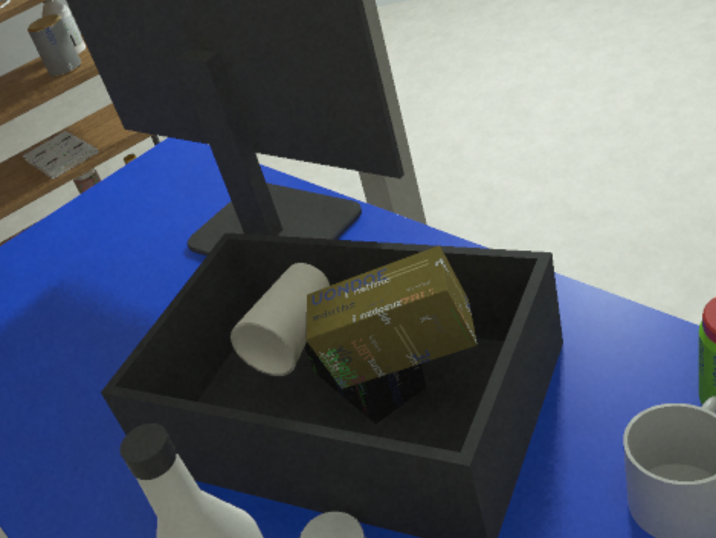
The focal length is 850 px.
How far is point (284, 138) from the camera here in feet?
3.437

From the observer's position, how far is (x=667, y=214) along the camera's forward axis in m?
2.088

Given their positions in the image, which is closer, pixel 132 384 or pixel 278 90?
pixel 132 384

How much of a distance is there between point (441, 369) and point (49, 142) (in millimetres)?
1350

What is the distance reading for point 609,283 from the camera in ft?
6.395

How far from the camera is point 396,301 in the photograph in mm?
750

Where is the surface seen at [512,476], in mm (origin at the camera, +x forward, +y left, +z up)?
(768, -135, -183)

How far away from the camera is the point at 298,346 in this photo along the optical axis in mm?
827

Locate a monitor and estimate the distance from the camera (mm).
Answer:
(234, 43), 992 mm

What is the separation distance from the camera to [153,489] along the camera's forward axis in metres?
0.502

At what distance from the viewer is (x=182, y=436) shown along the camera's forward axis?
81.5cm

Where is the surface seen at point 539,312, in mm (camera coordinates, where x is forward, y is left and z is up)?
(809, -167, -40)

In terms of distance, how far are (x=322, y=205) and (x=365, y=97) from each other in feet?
0.987

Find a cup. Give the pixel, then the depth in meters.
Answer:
[281,320], 0.821 meters

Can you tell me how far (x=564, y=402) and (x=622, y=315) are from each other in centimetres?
13.2

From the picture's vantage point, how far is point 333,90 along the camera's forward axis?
0.944m

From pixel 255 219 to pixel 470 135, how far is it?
1543mm

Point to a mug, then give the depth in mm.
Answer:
[683,456], 750 mm
